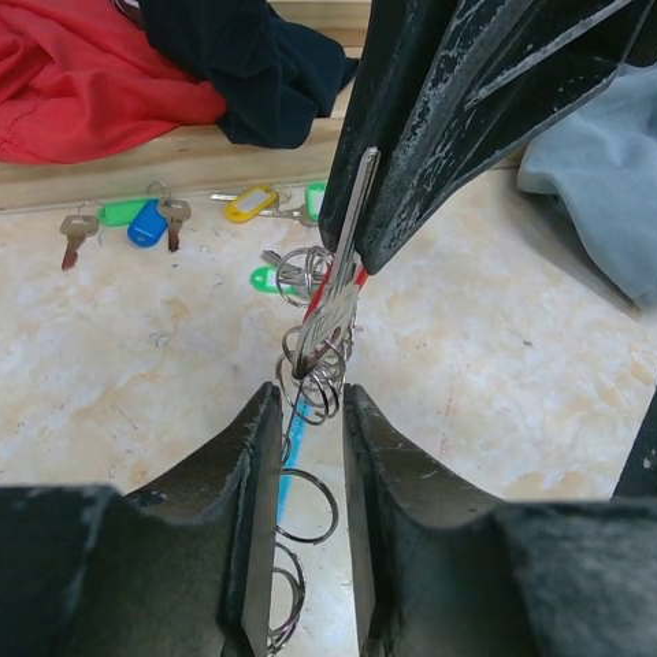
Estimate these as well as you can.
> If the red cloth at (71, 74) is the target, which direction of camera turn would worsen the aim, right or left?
right
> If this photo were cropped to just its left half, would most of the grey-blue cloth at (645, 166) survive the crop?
no
